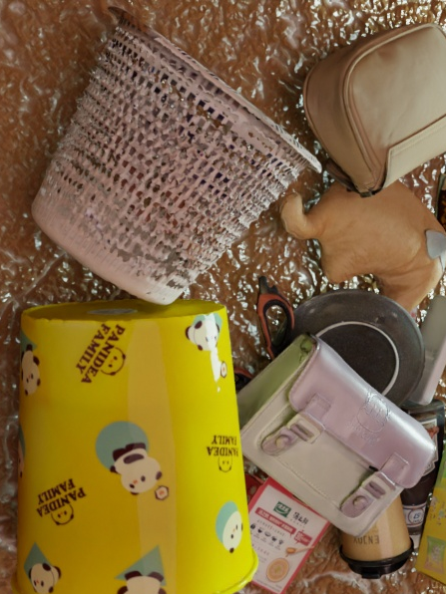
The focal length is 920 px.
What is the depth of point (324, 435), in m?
0.941
